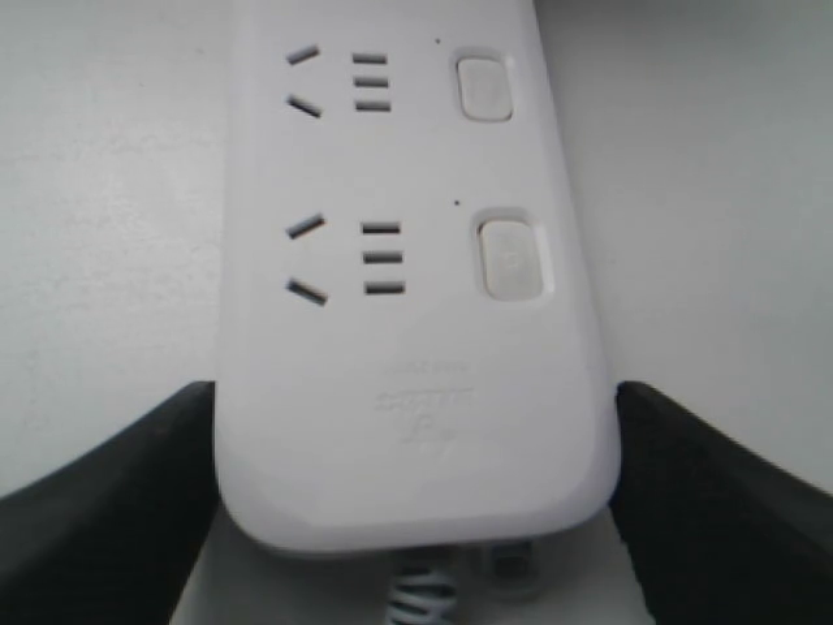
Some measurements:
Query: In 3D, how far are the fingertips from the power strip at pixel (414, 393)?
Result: ~0.013 m
